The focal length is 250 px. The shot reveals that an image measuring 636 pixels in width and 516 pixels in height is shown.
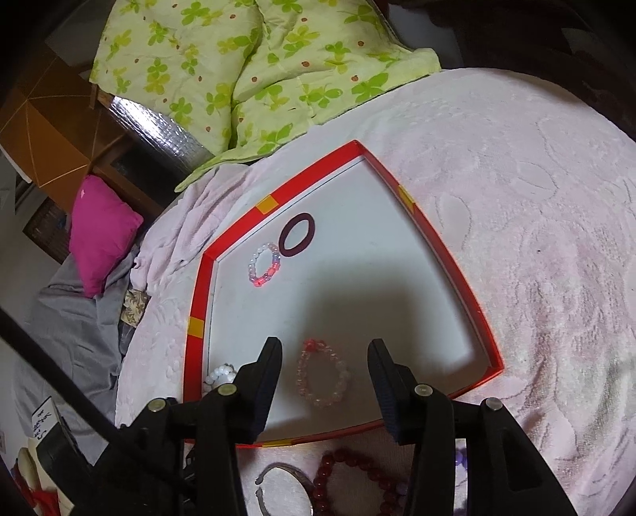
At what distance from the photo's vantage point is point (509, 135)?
172 mm

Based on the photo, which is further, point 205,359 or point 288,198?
point 288,198

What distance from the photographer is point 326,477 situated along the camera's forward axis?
12.3cm

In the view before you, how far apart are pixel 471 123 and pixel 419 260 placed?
214 millimetres

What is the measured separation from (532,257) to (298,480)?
22.9cm

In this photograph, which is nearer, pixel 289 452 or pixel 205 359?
pixel 289 452

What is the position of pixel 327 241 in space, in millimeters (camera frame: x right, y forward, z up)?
(5, 227, 36)

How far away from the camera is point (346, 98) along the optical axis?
1.400 ft

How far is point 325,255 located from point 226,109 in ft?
2.263

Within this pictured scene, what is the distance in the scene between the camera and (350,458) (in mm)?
123

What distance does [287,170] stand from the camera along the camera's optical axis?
0.395m

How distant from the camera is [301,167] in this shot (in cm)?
36.9

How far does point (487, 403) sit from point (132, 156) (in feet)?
3.848

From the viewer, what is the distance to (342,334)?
173 millimetres

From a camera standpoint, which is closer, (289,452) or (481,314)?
(481,314)

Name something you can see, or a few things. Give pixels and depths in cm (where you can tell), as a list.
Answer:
- white bead bracelet [221,375]
- silver bangle [282,492]
- dark maroon ring [296,234]
- clear-and-pink bracelet [264,263]
- red-rimmed white tray [197,301]: 28.4 cm
- dark red bead bracelet [350,480]

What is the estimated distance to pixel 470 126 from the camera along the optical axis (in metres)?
0.209

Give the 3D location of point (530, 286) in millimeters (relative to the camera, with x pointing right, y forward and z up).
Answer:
(136, 117, -4)
